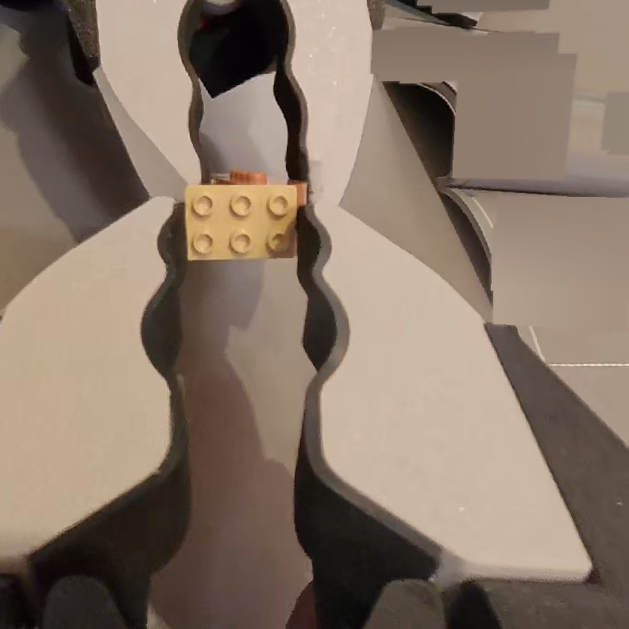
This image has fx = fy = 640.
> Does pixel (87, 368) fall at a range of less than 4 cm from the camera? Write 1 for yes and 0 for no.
0
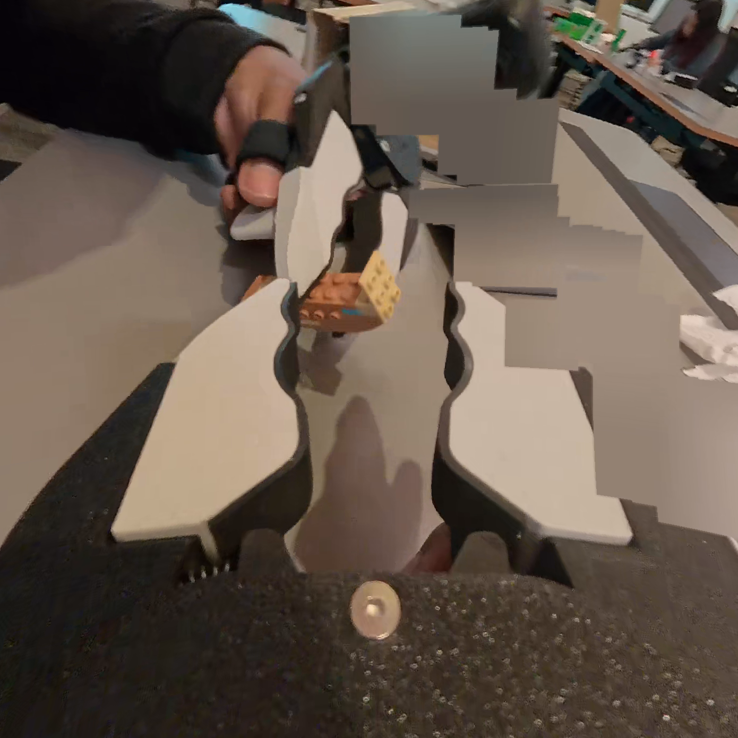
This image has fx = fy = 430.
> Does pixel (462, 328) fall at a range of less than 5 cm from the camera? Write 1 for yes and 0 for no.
0
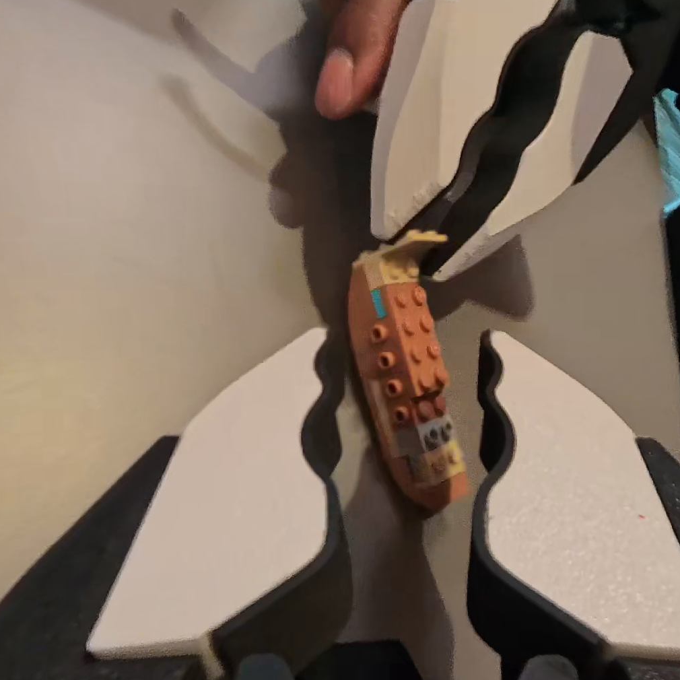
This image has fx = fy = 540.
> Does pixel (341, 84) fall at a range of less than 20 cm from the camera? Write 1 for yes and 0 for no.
1
